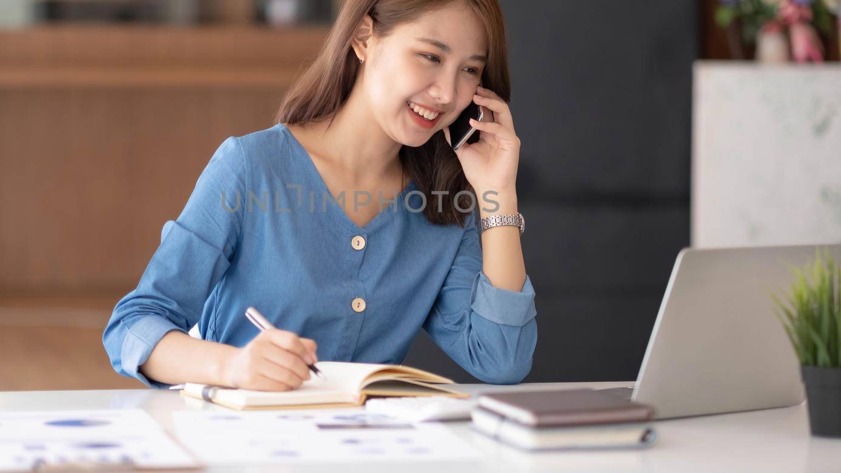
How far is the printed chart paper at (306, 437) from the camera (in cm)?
294.5
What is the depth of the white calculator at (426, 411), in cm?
305.8
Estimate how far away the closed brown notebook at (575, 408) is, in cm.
294.9
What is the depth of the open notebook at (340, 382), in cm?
313.0
